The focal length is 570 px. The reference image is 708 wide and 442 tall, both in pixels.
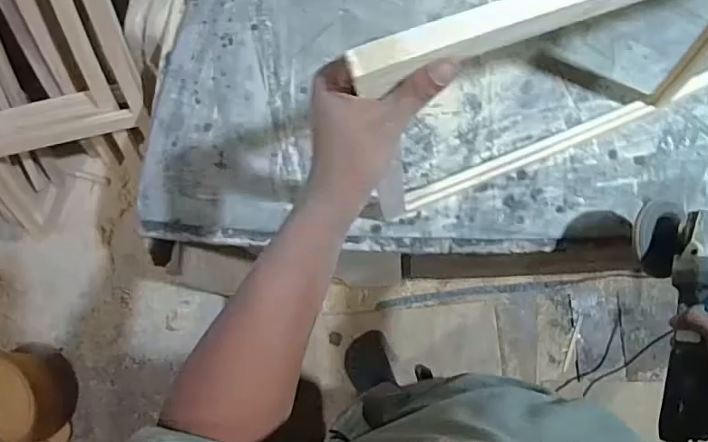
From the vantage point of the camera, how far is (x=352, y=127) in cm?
34.7

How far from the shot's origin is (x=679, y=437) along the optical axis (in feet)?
1.54

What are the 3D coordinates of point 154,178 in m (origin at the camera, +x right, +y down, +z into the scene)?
(-0.267, -0.047, 0.722)

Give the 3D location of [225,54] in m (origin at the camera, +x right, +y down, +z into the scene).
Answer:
(-0.185, -0.224, 0.755)

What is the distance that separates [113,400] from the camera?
3.364 ft

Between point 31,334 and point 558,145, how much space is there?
1042 millimetres

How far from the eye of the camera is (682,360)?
0.48m

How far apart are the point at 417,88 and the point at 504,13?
2.85 inches

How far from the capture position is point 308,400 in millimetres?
1346

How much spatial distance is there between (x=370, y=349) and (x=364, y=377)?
7.6cm

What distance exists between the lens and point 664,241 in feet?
1.76

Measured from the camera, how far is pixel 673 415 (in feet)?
1.57

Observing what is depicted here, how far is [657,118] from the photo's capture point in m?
0.69

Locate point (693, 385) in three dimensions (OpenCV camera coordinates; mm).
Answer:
(322, 180, 471)

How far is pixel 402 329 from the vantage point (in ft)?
4.39
